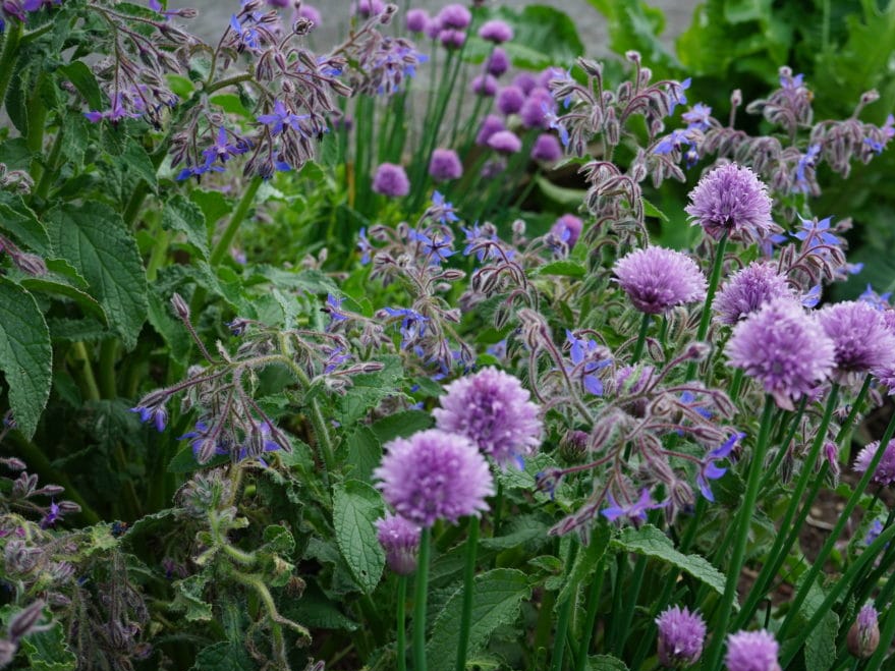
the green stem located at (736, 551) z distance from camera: 52.8 centimeters
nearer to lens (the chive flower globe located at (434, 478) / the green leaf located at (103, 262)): the chive flower globe
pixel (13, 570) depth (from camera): 59.4 centimeters
